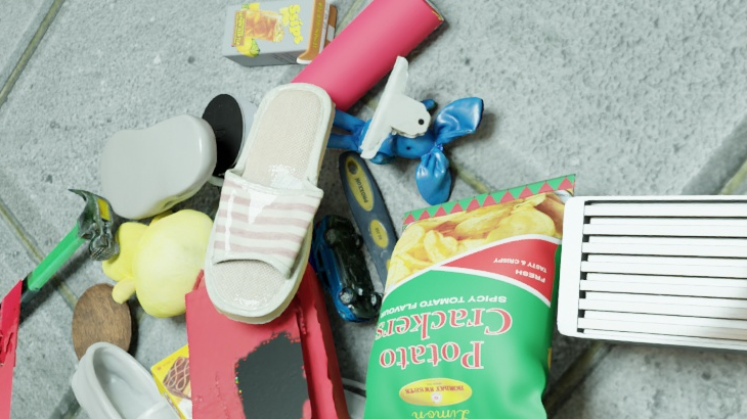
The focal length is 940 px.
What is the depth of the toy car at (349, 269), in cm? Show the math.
Opposite edges: (324, 216), (361, 323)
Real size ≈ 11.9 cm
Apparent size = √((361 - 324)² + (323 - 216)²) = 113 px
Distance from the camera = focal length · real size / apparent size = 940 · 11.9 / 113 = 99.0 cm
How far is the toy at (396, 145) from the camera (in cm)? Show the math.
Opposite edges: (334, 122), (480, 122)
Real size ≈ 15.1 cm
Apparent size = 480 - 334 = 146 px
Distance from the camera = focal length · real size / apparent size = 940 · 15.1 / 146 = 97.2 cm
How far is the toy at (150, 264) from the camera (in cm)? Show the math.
Opposite edges: (101, 263), (203, 263)
Real size ≈ 12.1 cm
Apparent size = 203 - 101 = 102 px
Distance from the camera = focal length · real size / apparent size = 940 · 12.1 / 102 = 111.5 cm
